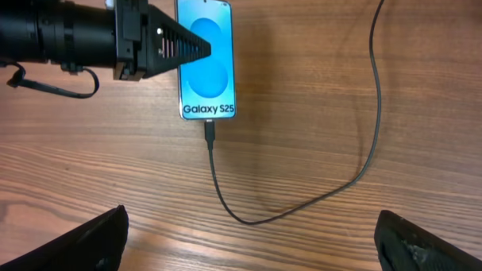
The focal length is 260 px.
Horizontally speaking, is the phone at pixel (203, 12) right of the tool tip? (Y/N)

N

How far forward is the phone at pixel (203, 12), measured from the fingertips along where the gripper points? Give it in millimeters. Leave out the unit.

262

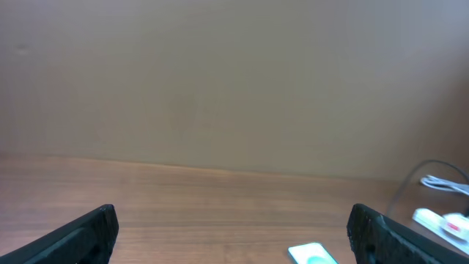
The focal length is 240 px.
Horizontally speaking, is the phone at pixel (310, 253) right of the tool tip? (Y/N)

Y

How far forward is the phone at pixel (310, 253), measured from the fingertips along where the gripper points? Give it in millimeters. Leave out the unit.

199

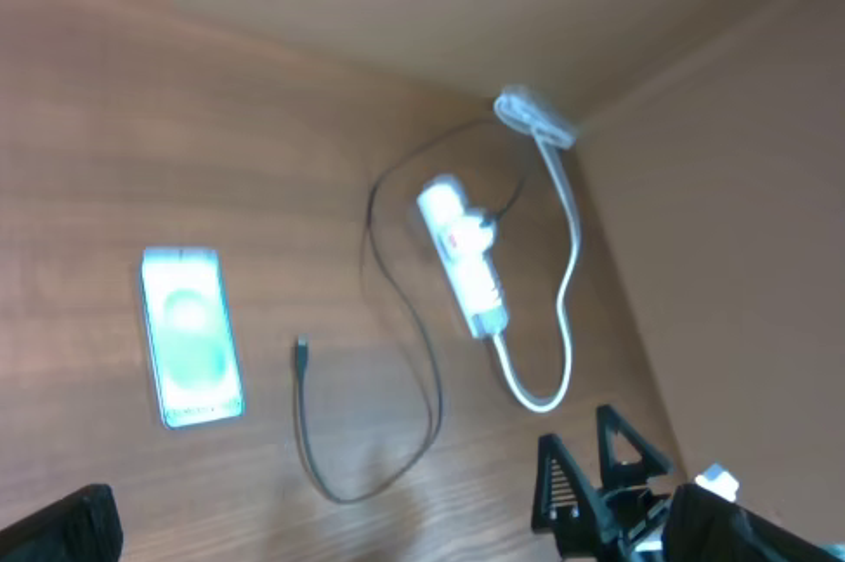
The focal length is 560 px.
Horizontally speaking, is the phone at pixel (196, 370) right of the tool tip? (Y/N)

N

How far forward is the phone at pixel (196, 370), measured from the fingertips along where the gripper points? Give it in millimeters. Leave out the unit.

341

